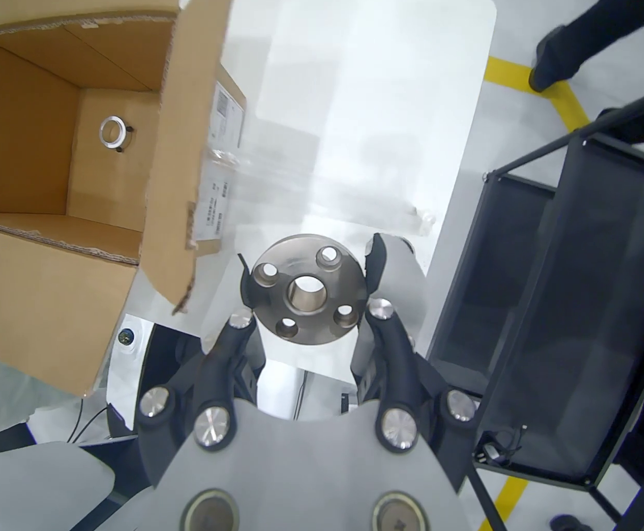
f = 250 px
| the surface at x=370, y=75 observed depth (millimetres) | 325 |
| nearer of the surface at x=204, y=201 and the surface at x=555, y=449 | surface at x=204, y=201 |
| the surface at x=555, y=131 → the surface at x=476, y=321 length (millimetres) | 779 |
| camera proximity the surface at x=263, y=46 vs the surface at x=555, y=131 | surface at x=263, y=46 |
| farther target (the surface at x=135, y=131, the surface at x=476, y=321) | surface at x=476, y=321 |
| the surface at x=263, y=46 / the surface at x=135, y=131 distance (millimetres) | 236 |
